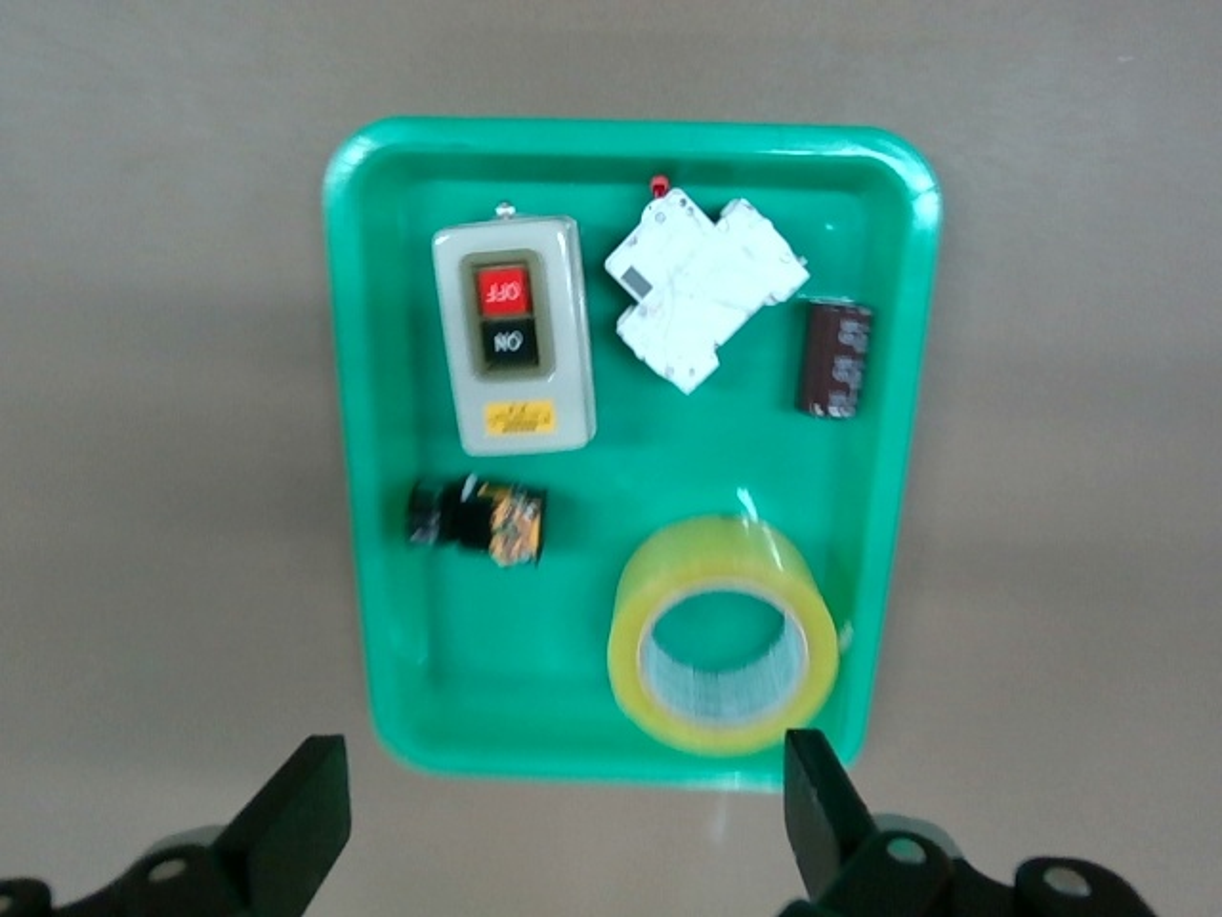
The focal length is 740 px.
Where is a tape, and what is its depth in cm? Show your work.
Pixel: (739, 707)
Edge pixels: (722, 516), (722, 753)
Span in pixels = 753 - 516 = 237 px
Actual span ≈ 11.9 cm
Distance from the camera = focal length · actual span / span in pixels = 740 · 11.9 / 237 = 37.2 cm
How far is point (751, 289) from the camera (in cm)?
31.4
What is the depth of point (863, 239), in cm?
33.7
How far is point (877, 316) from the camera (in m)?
0.34
